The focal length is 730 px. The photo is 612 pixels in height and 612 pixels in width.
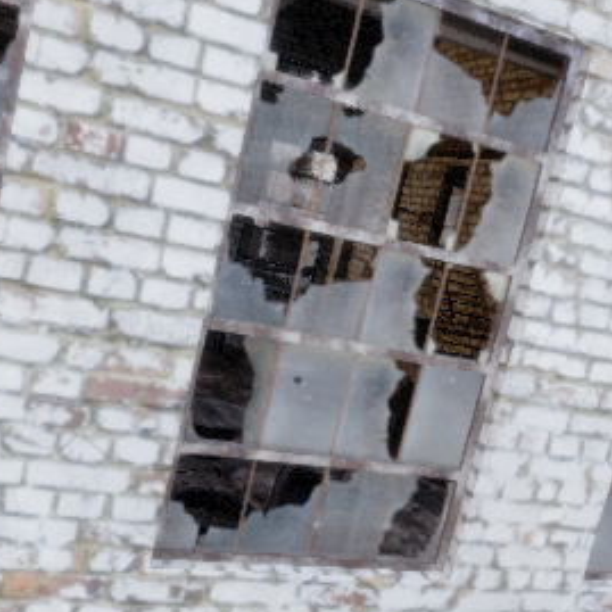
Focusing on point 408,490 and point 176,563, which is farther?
point 408,490

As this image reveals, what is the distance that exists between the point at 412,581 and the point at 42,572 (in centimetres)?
332

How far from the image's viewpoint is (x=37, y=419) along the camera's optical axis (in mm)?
5586

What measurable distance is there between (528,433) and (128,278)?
4.05 meters

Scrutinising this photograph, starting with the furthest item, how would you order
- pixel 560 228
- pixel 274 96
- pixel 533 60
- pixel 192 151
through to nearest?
pixel 274 96 > pixel 533 60 > pixel 560 228 > pixel 192 151

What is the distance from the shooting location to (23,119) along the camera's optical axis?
5.14m

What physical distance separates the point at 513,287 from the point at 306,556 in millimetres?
3145

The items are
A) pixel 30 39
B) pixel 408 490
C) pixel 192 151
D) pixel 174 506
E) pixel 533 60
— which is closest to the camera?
pixel 30 39

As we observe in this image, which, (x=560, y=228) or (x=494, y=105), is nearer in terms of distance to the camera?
(x=560, y=228)

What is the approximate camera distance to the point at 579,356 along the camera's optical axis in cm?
699

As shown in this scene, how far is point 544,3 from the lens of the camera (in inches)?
242

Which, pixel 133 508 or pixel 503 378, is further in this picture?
pixel 503 378

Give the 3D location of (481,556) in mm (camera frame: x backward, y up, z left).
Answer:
(-7114, -2453, -1726)

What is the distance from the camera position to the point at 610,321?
702cm

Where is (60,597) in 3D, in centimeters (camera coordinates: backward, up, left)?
(-592, -233, 196)

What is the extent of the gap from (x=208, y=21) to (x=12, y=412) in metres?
3.25

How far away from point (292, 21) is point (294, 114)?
314cm

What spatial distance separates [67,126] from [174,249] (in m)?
1.16

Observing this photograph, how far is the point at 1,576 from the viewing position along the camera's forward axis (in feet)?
18.8

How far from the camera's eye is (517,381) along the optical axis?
683 cm

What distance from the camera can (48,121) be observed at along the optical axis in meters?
5.19

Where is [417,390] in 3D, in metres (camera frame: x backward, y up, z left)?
(-13.11, -1.52, -2.03)

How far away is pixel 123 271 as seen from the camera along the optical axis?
18.2ft
